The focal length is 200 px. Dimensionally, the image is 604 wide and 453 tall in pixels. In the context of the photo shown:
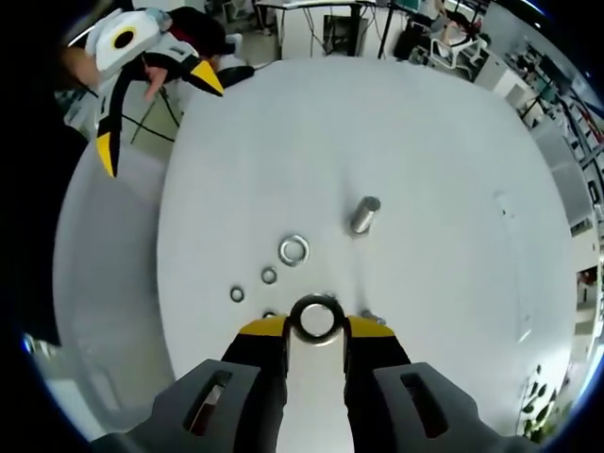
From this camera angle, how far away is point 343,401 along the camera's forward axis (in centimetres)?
17.1

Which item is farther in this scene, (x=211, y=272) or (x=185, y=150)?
(x=185, y=150)

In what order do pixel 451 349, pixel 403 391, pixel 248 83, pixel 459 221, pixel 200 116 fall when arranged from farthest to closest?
pixel 248 83
pixel 200 116
pixel 459 221
pixel 451 349
pixel 403 391

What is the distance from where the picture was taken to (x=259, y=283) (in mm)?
217

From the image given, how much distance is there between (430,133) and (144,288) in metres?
0.540

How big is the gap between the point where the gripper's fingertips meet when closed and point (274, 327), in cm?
4.6

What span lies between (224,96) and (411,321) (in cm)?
50.6

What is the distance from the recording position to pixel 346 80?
0.330 m

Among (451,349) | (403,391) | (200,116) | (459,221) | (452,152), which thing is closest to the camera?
(403,391)

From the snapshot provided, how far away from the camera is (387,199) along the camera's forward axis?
245 millimetres

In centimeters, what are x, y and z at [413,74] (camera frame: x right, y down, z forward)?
(28.3, -42.4, 36.1)

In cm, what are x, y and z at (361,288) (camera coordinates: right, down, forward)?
(5.9, 6.5, 21.4)

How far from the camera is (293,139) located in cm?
27.7

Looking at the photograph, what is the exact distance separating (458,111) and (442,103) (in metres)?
0.048

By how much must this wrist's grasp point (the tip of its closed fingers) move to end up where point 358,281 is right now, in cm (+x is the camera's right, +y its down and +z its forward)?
(5.1, -0.4, 9.1)

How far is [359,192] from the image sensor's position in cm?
24.8

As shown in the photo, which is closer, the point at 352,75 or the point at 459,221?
the point at 459,221

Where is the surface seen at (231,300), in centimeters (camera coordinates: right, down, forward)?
(-9.0, 8.2, 21.2)

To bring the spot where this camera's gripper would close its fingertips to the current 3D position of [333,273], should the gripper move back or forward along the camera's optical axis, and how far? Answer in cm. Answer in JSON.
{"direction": "forward", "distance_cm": 9.5}

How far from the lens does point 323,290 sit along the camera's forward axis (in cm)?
21.4

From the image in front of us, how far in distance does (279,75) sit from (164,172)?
1.015 feet

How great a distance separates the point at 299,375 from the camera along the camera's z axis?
0.607 ft

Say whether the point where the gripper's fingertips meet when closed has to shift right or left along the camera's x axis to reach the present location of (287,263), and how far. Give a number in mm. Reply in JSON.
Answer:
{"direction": "left", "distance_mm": 29}

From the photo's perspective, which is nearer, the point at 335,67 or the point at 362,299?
the point at 362,299

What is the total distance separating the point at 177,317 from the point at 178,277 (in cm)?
5.4

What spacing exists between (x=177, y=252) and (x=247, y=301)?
0.121 m

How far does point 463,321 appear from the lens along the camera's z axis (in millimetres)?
193
